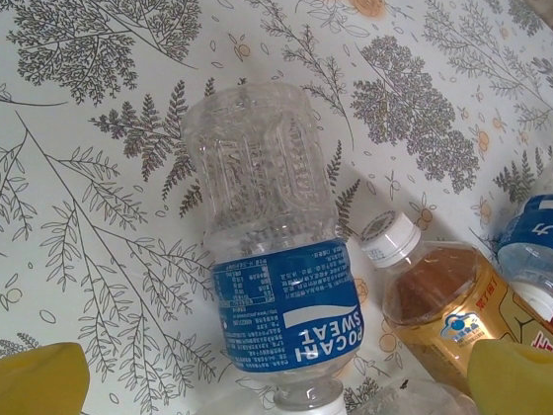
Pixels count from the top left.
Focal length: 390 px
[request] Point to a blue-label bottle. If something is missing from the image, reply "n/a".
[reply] (272, 249)
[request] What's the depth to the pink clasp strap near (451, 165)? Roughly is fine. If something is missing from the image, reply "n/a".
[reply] n/a
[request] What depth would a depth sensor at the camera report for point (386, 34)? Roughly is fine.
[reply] approximately 29 cm
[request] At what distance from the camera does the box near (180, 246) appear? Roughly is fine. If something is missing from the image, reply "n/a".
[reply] n/a
